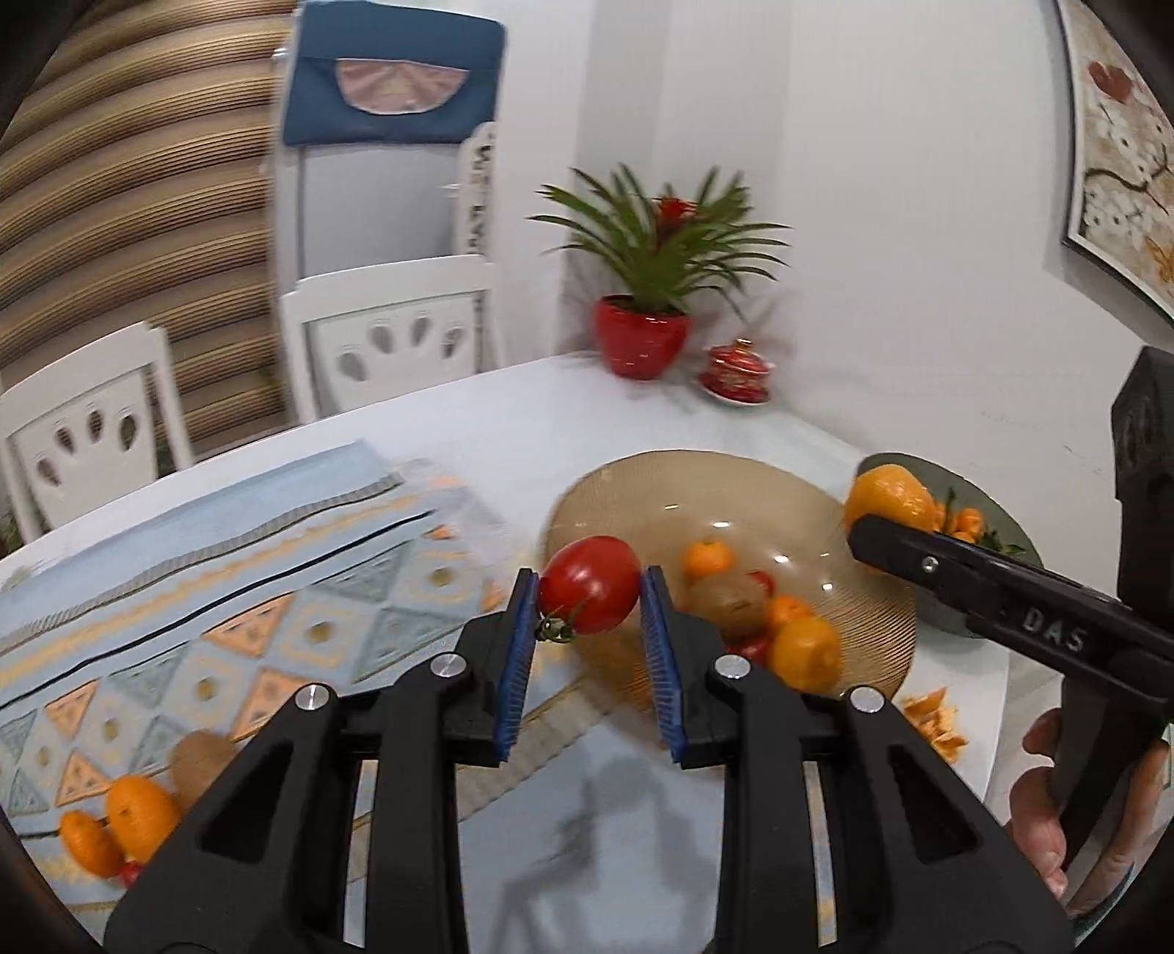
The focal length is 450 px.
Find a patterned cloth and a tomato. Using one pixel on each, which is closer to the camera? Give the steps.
Patterned cloth: pixel (219, 528), depth ~ 31.7 cm
Tomato: pixel (591, 592), depth ~ 10.5 cm
Compare the depths: 10.5 < 31.7
Answer: tomato
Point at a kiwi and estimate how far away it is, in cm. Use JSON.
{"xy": [728, 602], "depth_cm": 27.7}
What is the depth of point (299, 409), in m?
0.55
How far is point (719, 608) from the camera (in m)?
0.28
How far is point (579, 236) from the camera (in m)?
0.64
